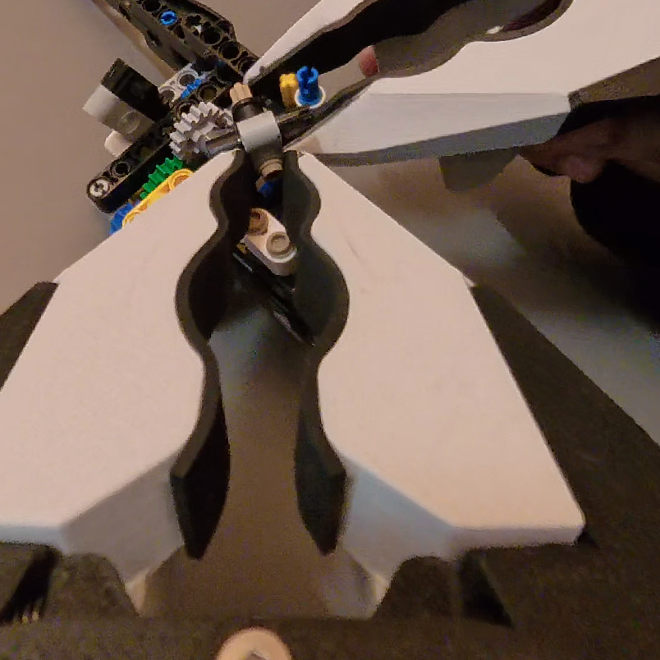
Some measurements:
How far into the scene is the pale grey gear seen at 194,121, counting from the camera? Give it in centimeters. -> 15.0 cm.
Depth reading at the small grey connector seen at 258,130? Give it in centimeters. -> 13.5 cm.
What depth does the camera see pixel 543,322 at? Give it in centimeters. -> 27.7 cm.
